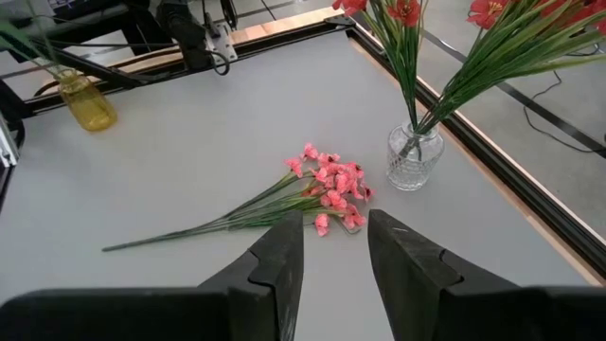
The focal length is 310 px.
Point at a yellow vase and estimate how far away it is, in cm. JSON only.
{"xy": [91, 109], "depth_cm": 57.7}
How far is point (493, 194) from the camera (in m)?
0.45
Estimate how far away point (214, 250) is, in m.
0.42
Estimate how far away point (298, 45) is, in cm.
77.2
